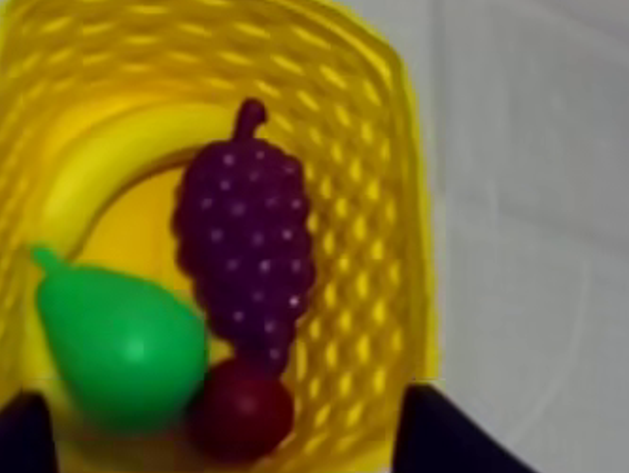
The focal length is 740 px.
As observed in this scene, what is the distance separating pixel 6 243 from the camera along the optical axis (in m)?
0.260

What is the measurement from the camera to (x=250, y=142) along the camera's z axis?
32.4 centimetres

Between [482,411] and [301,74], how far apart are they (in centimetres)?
20.2

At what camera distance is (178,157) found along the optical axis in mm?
337

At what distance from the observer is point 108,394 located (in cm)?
24.9

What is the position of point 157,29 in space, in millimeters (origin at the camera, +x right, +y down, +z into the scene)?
(-71, -95, 323)

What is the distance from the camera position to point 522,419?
0.394m

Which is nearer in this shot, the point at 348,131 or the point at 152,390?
the point at 152,390

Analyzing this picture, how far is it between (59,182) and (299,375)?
13.5cm

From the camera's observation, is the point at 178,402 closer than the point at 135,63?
Yes

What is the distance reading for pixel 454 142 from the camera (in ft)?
1.449

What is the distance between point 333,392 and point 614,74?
1.236 ft

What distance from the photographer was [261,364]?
0.302m

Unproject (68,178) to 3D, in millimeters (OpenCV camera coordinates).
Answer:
(-106, -25, 305)

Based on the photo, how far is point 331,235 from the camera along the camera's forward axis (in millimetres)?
342

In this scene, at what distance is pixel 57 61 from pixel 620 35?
1.489ft

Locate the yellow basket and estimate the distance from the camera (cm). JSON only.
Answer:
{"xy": [391, 180], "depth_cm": 31.5}

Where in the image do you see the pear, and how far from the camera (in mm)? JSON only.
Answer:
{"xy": [116, 349], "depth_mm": 250}

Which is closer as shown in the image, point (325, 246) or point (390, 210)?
point (390, 210)
